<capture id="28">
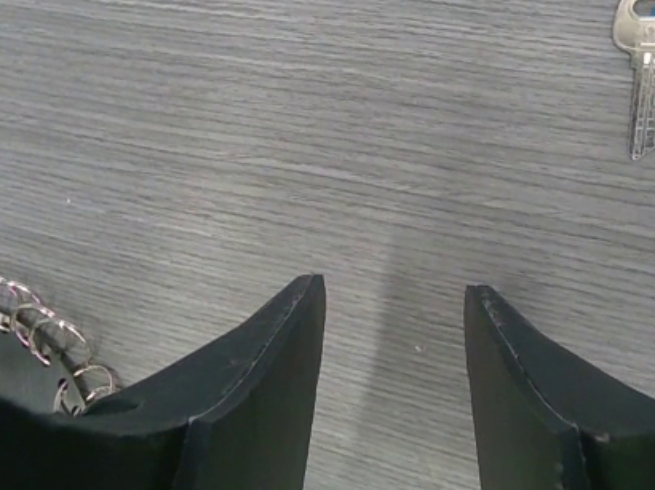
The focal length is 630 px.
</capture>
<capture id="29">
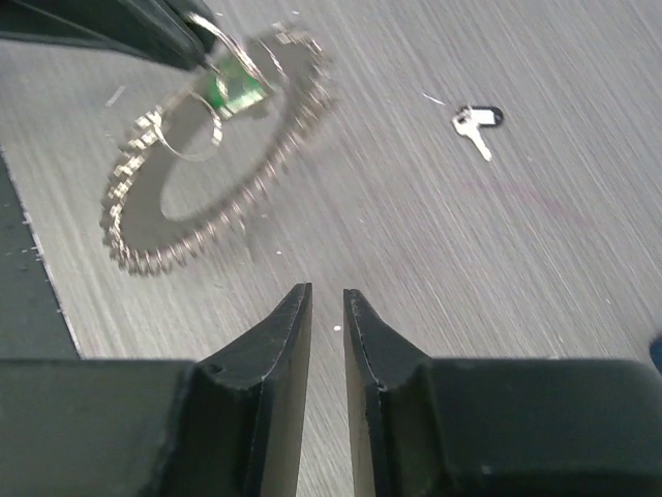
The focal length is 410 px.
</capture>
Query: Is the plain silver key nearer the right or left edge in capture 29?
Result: Right
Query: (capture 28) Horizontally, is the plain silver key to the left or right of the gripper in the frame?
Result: Right
